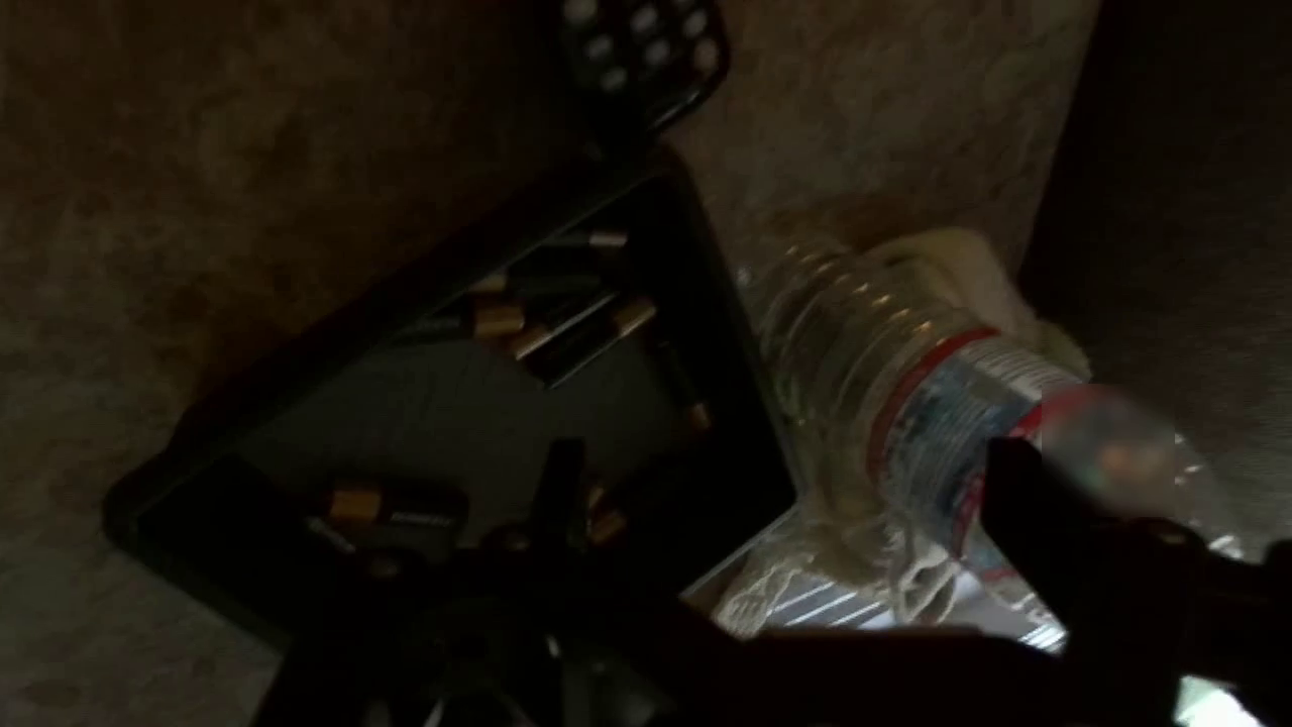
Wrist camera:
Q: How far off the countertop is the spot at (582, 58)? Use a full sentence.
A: Measured up from the countertop, the spot at (582, 58) is at 27 mm.
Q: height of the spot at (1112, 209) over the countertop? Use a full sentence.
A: Relative to the countertop, the height of the spot at (1112, 209) is 31 mm.
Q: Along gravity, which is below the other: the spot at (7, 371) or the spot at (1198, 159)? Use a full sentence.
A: The one that's lower is the spot at (7, 371).
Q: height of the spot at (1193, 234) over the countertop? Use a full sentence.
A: Measured up from the countertop, the spot at (1193, 234) is at 65 mm.
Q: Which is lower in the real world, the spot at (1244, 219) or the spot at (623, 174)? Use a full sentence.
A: Of the spot at (1244, 219) and the spot at (623, 174), the spot at (623, 174) is lower.
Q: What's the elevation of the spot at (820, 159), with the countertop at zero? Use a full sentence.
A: The spot at (820, 159) is 0 mm above the countertop.
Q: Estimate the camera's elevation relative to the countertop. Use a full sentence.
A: The camera is 216 mm above the countertop.
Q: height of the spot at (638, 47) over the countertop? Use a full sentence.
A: The spot at (638, 47) is 28 mm above the countertop.
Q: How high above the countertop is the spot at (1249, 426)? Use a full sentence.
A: Measured up from the countertop, the spot at (1249, 426) is at 112 mm.
